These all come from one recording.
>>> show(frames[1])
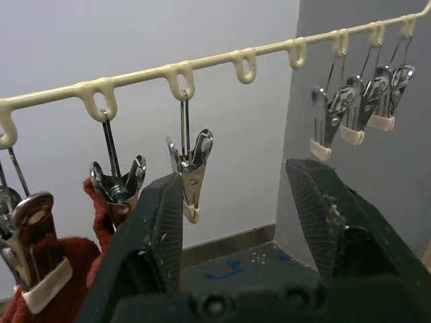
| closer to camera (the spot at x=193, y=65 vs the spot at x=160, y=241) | The spot at x=160, y=241 |
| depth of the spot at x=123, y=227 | 0.071 m |
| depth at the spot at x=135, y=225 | 0.071 m |
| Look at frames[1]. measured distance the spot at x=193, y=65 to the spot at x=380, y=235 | 0.125 m |
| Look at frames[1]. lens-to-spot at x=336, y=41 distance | 0.190 m |
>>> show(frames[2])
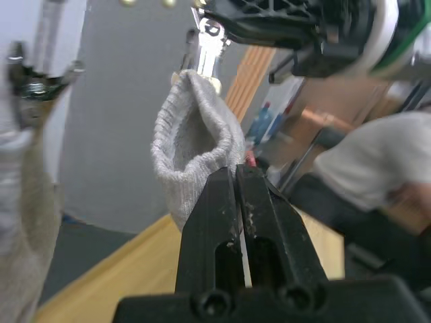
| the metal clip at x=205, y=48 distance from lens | 0.151 m |
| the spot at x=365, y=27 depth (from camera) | 0.158 m |
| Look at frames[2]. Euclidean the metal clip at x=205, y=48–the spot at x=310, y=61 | 0.067 m |
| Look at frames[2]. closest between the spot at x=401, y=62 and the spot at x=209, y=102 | The spot at x=209, y=102 |
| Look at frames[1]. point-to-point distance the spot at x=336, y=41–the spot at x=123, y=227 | 0.191 m |
